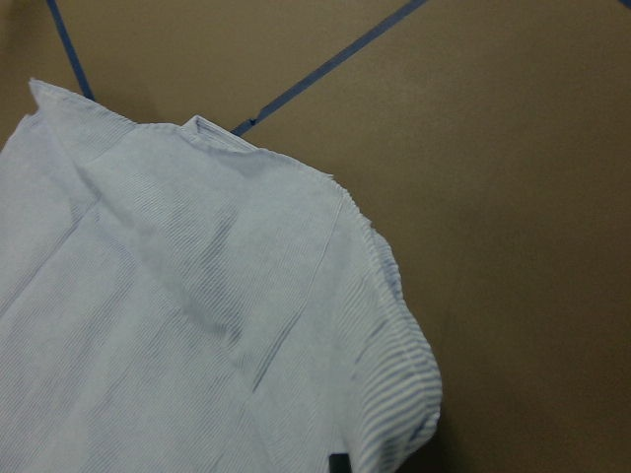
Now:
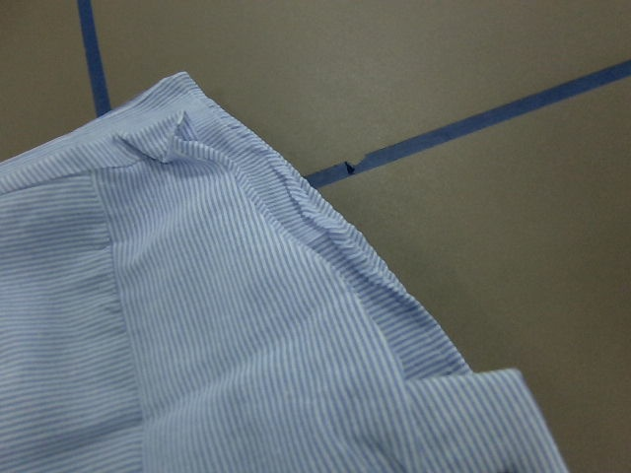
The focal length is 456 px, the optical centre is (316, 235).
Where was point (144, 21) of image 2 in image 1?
[113, 59]
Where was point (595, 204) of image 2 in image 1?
[400, 98]
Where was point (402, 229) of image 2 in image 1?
[287, 148]
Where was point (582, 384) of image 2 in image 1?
[393, 209]
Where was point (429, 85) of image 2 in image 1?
[295, 48]
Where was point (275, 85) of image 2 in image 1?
[200, 78]
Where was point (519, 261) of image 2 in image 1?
[355, 148]
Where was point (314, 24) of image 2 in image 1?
[218, 27]
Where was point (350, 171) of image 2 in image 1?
[252, 123]
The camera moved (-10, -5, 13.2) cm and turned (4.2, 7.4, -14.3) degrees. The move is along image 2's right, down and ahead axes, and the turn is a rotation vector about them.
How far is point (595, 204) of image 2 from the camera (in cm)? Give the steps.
In image 1: (400, 98)
Lens distortion: small
Corrected for the turn = (400, 98) rotated by (-4.2, -7.4, 14.3) degrees = (366, 152)
Shift in x = 366 - 595 = -229 px
Pixels from centre = 366 - 316 = 50 px
Depth = (focal length · move right - pixels from centre · move ahead) / shift = (456 · (-10) - 50 · 13.2) / (-229) = (-4560 - 660) / (-229) = -5220 / (-229) = 22.8 cm
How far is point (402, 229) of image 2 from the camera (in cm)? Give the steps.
In image 1: (287, 148)
Lens distortion: small
Corrected for the turn = (287, 148) rotated by (-4.2, -7.4, 14.3) degrees = (247, 169)
Shift in x = 247 - 402 = -155 px
Pixels from centre = 247 - 316 = -69 px
Depth = (focal length · move right - pixels from centre · move ahead) / shift = (456 · (-10) - (-69) · 13.2) / (-155) = (-4560 - (-910.8)) / (-155) = -3649.2 / (-155) = 23.5 cm
